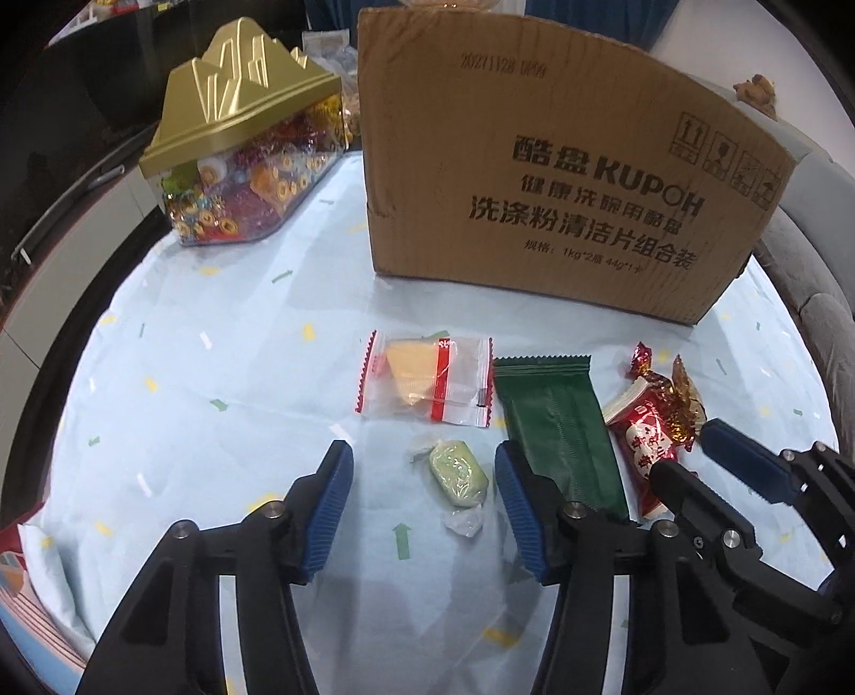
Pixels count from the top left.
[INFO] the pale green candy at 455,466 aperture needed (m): 0.017
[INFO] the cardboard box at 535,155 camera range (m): 0.114
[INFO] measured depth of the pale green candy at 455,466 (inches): 4.9
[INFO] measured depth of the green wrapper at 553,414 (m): 0.136
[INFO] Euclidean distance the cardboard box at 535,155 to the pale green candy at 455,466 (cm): 13.4
